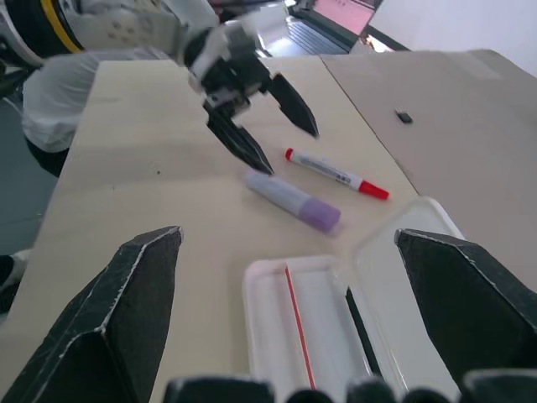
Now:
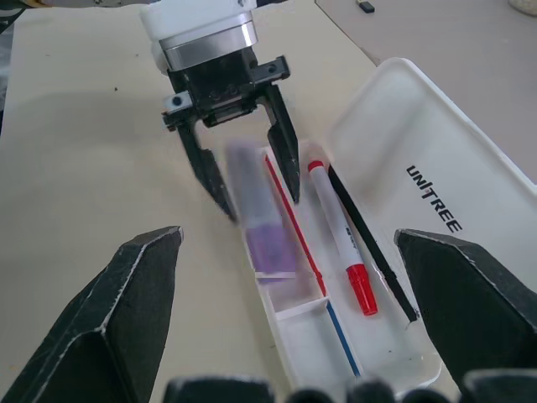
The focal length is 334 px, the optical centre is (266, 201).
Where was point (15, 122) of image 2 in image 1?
[66, 193]
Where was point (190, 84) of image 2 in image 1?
moved
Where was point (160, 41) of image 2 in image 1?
moved
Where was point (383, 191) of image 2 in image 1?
[399, 329]
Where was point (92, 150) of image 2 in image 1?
[126, 232]
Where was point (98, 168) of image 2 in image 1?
hidden
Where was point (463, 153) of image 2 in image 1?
hidden
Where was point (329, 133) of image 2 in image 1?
[352, 252]
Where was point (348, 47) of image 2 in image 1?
[383, 157]
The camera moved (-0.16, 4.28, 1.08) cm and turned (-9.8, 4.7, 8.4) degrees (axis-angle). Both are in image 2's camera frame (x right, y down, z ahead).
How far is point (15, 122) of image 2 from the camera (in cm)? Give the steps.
In image 1: (66, 193)
Lens distortion: too large to triangulate
Depth by eye ≈ 31.1 cm
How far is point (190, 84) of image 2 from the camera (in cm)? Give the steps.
In image 1: it moved, so can't triangulate
Depth by eye ≈ 19.9 cm
